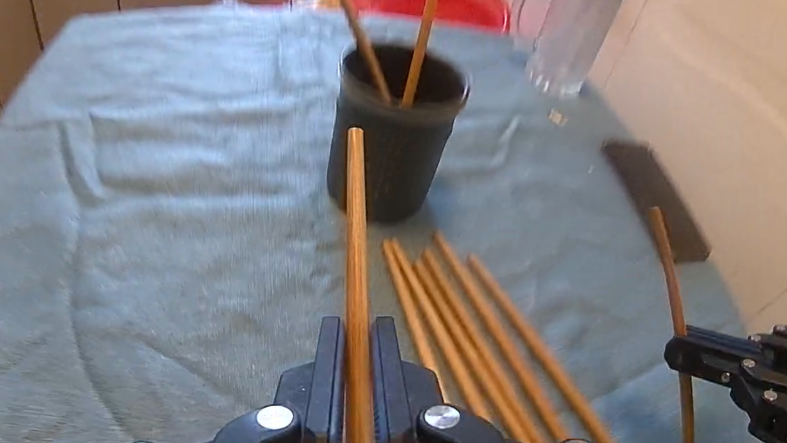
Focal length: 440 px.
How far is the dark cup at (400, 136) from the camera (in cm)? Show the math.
Real span: about 7.3 cm
Edges: (336, 109), (443, 154)
Span in the image = sqrt((443 - 336)^2 + (154 - 109)^2) = 116 px
Depth = focal length * real span / span in the image = 440 * 7.3 / 116 = 27.7 cm
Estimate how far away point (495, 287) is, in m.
0.285
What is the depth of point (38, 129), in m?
0.308
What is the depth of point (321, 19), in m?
0.500
